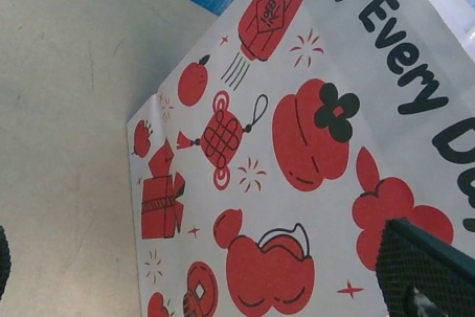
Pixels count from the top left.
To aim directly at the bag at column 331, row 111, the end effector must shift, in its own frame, down.
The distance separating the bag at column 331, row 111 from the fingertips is 127 mm.
